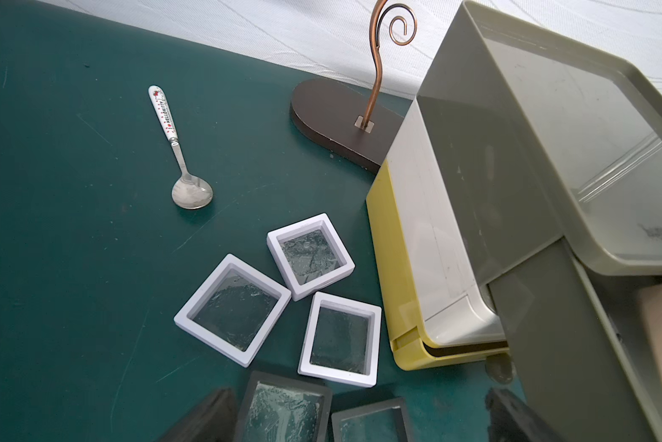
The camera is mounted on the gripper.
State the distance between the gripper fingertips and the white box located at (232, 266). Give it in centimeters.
21.0 cm
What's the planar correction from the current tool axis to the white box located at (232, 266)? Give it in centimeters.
Left 12.1 cm and down 4.7 cm
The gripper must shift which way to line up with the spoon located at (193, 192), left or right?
Left
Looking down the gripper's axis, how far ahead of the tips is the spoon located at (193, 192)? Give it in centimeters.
21.3 cm
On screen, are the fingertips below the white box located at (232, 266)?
Yes
